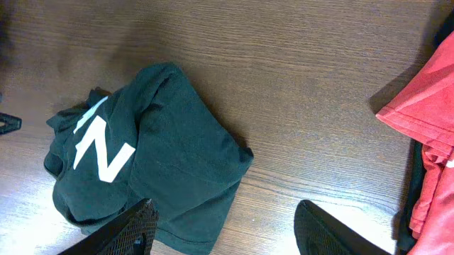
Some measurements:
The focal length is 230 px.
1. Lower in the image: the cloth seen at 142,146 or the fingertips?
The fingertips are lower in the image.
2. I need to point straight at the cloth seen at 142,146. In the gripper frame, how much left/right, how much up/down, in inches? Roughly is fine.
To center the cloth seen at 142,146 on the tool axis, the gripper moves 4 in left and 2 in down.
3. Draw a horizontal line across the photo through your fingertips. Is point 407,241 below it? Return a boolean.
True.
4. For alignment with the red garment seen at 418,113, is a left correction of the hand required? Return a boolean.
false
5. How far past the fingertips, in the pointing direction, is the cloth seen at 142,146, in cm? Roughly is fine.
16 cm from the fingertips.
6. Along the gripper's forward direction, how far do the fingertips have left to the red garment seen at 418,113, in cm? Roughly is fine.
19 cm forward.
